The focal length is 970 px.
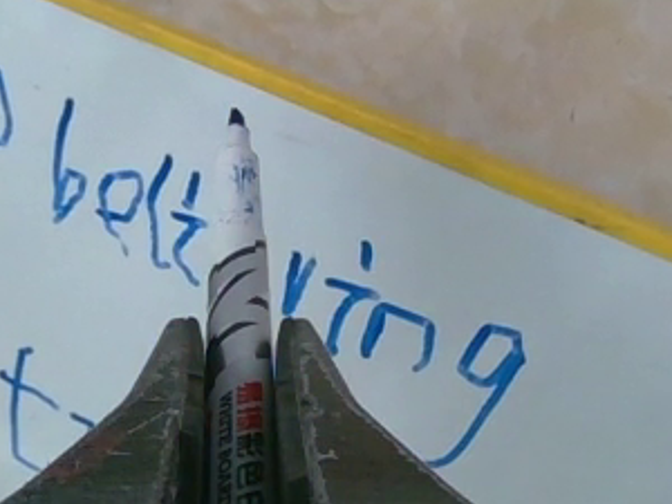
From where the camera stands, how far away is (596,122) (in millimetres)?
456

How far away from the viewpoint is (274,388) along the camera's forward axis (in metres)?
0.121

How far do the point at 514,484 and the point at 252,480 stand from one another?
0.178 m

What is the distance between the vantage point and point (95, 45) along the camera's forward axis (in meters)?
0.278

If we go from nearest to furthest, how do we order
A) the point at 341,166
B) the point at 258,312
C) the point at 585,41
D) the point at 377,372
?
the point at 258,312 < the point at 341,166 < the point at 377,372 < the point at 585,41

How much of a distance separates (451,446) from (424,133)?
96mm

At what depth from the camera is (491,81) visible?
46.9 centimetres

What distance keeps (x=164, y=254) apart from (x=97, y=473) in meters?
0.220

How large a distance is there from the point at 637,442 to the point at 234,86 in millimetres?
141

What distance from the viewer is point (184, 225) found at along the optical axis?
0.964 ft

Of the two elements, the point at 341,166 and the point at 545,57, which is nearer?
the point at 341,166

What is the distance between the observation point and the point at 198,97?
0.269 m

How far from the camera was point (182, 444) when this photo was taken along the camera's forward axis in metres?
0.093

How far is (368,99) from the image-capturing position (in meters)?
0.479

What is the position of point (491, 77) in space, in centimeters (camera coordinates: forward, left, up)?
(46.9, -7.4, 8.4)

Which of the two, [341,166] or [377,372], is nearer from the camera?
[341,166]

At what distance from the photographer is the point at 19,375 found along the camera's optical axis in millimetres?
368

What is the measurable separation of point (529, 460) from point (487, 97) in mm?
235

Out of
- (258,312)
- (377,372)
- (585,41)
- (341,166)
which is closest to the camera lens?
(258,312)

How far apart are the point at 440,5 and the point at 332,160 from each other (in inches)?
9.80

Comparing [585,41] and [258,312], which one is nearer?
[258,312]

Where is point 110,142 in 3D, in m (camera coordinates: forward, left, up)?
(0.291, 0.069, 0.034)

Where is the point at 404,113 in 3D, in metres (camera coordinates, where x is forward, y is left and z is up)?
(0.474, -0.033, 0.068)
